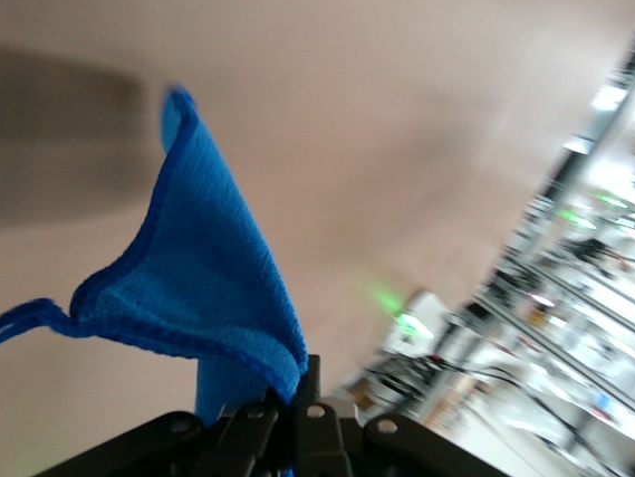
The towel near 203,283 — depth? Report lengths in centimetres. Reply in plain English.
20.6 cm, roughly.
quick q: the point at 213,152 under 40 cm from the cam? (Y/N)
Y
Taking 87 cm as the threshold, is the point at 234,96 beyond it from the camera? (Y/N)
N
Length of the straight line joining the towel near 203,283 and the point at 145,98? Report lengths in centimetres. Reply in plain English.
Somewhere around 23.4 cm.
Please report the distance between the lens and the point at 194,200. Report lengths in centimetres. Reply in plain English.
21.2 cm from the camera.
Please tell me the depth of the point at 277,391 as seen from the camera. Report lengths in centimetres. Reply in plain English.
That's 13.2 cm.
